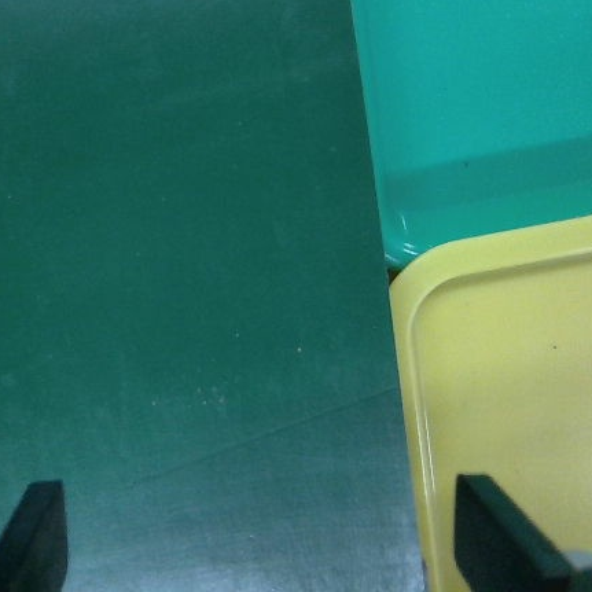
What lateral correction lines the TCP up with the yellow tray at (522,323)?
1) left 13cm
2) right 13cm
2)
How much further along its pointing direction must the tool tip go to reach the level of the yellow tray?
1) 13cm
2) 3cm
3) 6cm
4) 26cm
1)
Which one, up or down in the camera frame, makes the tool point straight at the yellow tray?
1) up
2) down
1)
